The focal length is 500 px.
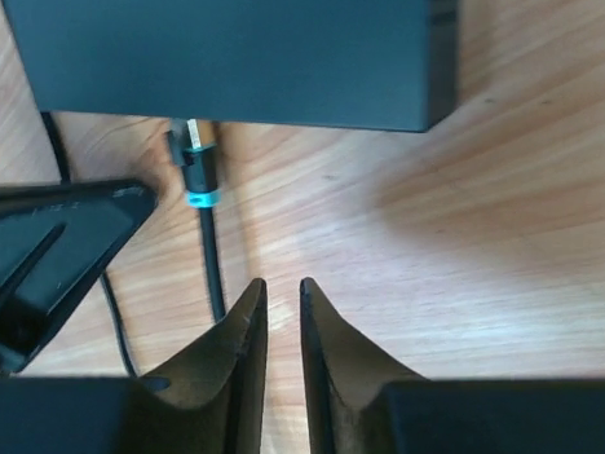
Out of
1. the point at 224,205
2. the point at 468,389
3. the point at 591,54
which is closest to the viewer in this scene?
the point at 468,389

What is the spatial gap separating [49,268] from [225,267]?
68 millimetres

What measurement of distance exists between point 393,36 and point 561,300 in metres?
0.08

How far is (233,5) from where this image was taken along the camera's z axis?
12.6cm

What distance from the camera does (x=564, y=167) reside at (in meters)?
0.12

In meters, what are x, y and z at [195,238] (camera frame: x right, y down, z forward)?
(-0.045, 0.005, 0.210)

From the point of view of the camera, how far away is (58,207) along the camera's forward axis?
0.605 ft

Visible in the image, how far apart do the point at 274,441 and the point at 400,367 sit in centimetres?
17.5

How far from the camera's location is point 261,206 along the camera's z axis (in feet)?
0.60

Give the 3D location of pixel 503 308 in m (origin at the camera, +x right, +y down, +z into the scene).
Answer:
(0.058, 0.024, 0.147)

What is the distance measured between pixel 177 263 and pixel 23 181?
0.12m

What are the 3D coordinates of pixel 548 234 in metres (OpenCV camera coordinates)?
(0.064, 0.002, 0.132)

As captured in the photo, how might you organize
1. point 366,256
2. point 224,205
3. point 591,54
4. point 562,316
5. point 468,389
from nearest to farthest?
point 468,389 → point 591,54 → point 562,316 → point 366,256 → point 224,205

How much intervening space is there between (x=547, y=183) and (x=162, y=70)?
0.11 meters

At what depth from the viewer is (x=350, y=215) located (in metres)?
0.16

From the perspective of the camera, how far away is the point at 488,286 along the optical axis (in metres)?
0.15

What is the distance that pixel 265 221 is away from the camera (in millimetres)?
185

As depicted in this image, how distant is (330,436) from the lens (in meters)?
0.06

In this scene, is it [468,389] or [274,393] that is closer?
[468,389]

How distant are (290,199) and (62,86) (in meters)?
0.09

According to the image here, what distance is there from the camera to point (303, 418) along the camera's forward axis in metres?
0.22

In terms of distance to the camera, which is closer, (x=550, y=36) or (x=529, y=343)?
(x=550, y=36)

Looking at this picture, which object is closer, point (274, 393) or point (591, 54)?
point (591, 54)
